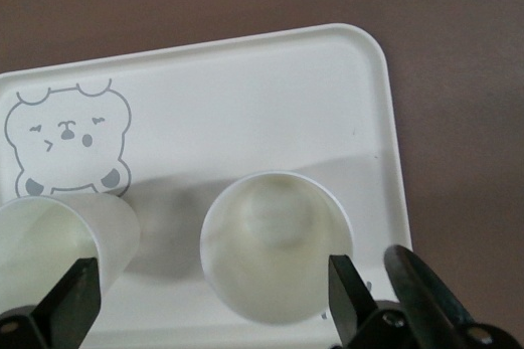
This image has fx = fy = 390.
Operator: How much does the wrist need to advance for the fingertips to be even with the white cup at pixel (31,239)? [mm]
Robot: 85 millimeters
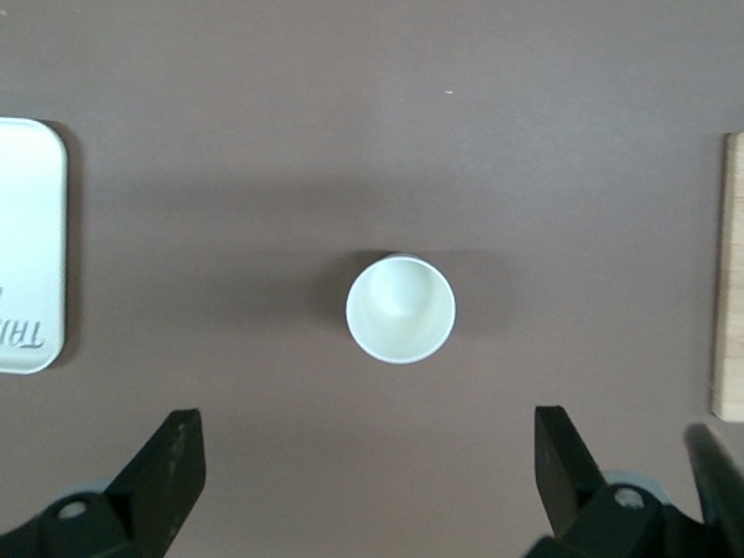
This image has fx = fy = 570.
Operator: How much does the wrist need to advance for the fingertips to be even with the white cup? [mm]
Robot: 309 millimeters
